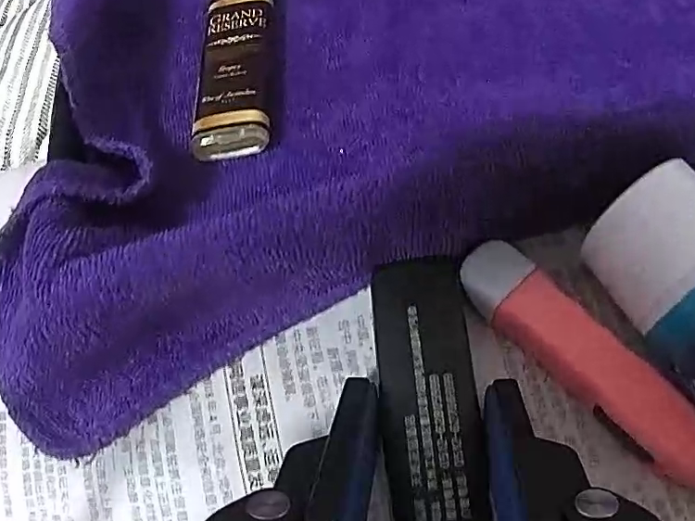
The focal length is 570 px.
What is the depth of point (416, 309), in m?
0.126
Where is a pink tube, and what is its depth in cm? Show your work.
Position in the image: (523, 304)
Endpoints: (586, 403), (631, 351)
Apparent span = √((631 - 586)² + (403 - 351)²) = 69 px
Actual span ≈ 1.5 cm
Depth = focal length · actual span / apparent span = 570 · 1.5 / 69 = 12.4 cm
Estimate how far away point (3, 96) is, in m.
0.177
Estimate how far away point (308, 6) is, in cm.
18.4
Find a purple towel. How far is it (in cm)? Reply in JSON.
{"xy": [502, 41], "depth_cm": 17.7}
